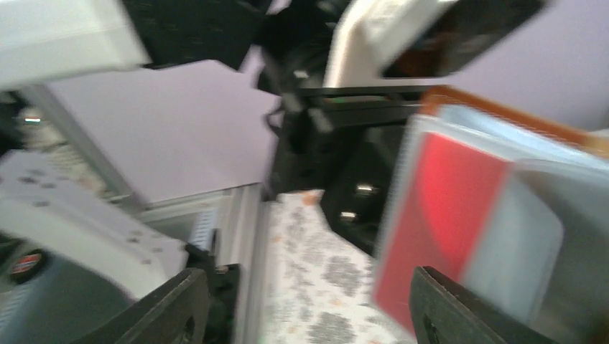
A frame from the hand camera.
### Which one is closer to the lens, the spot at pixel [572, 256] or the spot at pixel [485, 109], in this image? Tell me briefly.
Pretty sure it's the spot at pixel [572, 256].

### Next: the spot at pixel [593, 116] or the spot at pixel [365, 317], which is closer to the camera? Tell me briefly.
The spot at pixel [365, 317] sits closer.

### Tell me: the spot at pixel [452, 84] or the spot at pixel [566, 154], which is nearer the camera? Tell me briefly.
The nearer one is the spot at pixel [566, 154].

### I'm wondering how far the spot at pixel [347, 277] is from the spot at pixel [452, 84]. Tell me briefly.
About 38.4cm, straight-line.

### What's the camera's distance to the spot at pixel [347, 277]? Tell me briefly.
The depth is 47.3cm.

